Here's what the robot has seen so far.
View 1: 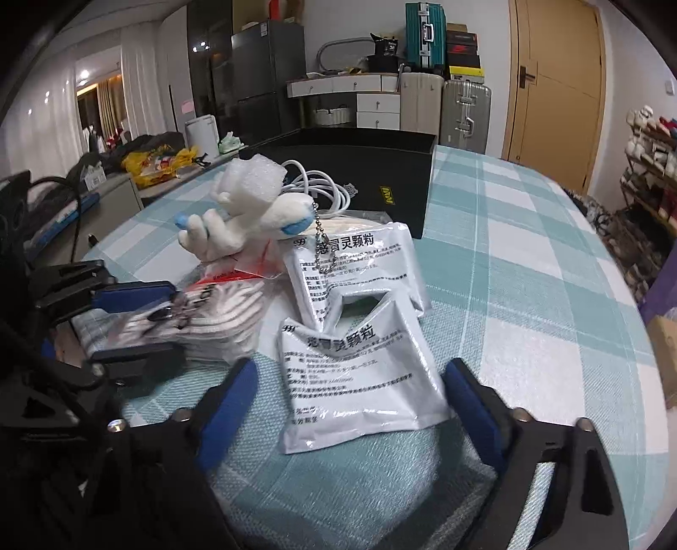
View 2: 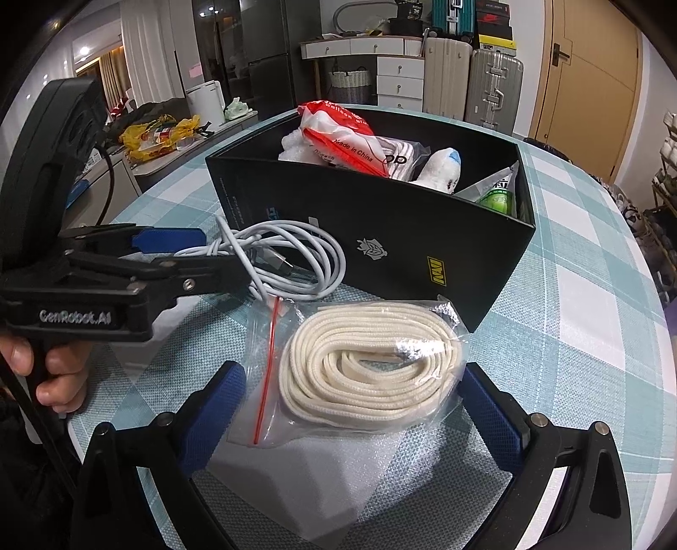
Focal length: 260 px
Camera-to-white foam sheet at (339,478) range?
~9.1 cm
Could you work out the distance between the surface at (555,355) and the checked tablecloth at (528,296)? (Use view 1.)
~5.2 cm
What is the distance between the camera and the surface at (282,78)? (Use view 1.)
~166.3 cm
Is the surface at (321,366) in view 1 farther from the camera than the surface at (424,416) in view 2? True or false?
true
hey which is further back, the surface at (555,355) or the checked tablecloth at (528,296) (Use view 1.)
the checked tablecloth at (528,296)
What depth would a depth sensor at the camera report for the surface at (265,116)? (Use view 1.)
~189.8 cm
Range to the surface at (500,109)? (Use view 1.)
~151.3 cm
